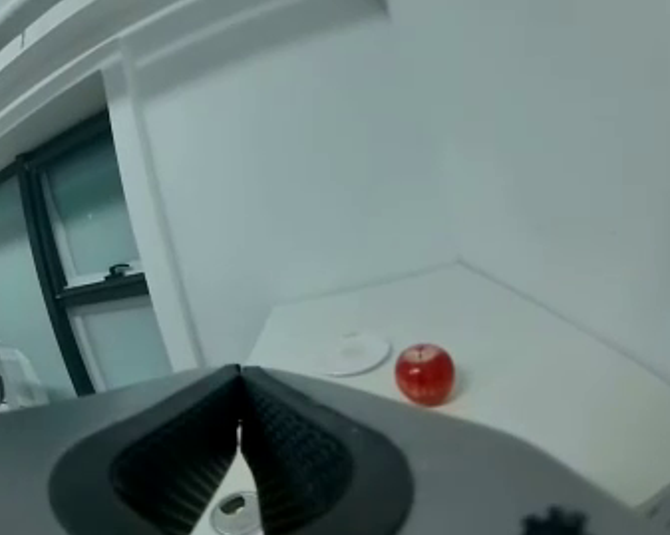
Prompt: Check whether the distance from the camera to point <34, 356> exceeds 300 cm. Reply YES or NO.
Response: NO

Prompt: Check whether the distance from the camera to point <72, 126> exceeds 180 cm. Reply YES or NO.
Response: NO

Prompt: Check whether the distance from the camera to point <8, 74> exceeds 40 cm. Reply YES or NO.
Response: YES

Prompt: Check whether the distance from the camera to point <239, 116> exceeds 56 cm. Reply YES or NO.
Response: YES

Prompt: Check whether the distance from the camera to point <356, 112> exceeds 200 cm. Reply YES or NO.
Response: NO

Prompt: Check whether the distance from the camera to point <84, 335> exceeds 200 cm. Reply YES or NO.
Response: NO

